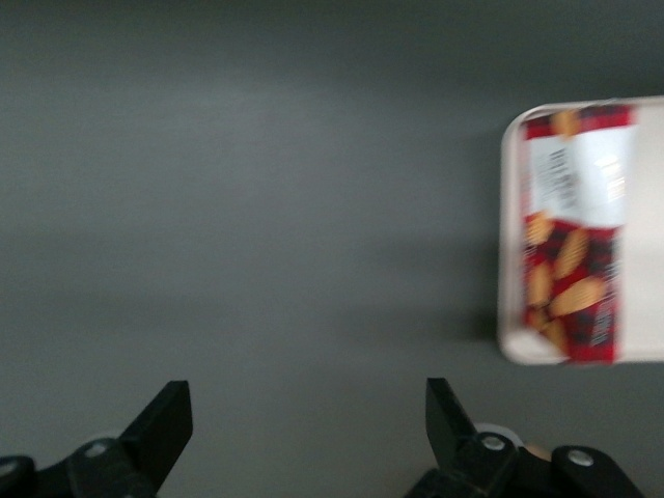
The tray is less than 30 centimeters from camera, true? Yes or no?
no
Find the box and give the pixel.
column 574, row 233
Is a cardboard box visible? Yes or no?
no
please estimate depth for the spot at column 286, row 260
43.9 centimeters
